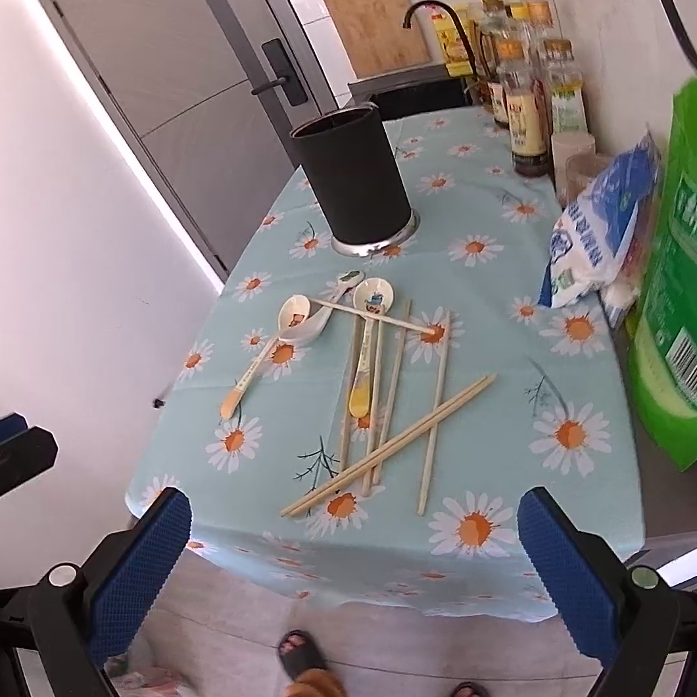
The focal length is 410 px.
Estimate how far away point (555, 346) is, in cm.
31.0
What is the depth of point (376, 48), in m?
0.970
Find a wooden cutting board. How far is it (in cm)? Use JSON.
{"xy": [382, 38], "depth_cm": 93.5}
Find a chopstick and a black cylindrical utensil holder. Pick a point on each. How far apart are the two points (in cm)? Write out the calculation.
Chopstick: pixel (346, 477), depth: about 30.1 cm
Black cylindrical utensil holder: pixel (346, 154), depth: about 38.3 cm
Difference in the image plane: about 31.5 cm
Depth difference = 38.3 - 30.1 = 8.2 cm
Distance = sqrt(difference in the image plane^2 + depth difference^2) = sqrt(31.5^2 + 8.2^2) = 32.5 cm
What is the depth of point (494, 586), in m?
0.287
